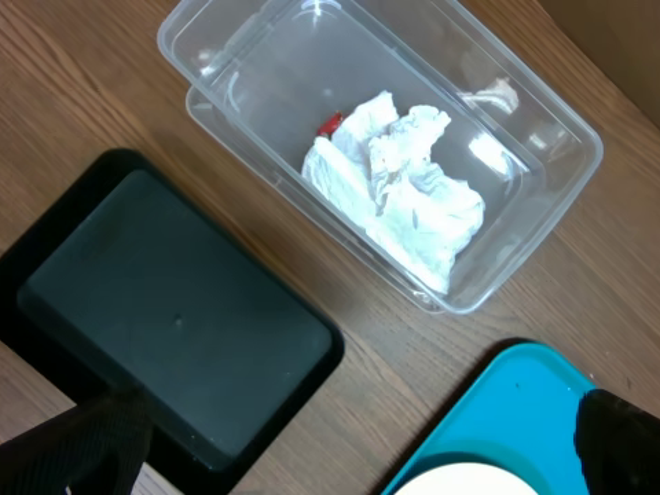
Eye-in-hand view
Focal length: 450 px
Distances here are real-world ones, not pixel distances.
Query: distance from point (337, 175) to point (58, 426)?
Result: about 12.0 inches
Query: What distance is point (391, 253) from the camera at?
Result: about 14.2 inches
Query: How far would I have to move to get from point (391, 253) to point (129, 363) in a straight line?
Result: about 10.1 inches
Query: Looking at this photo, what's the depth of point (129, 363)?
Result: about 16.4 inches
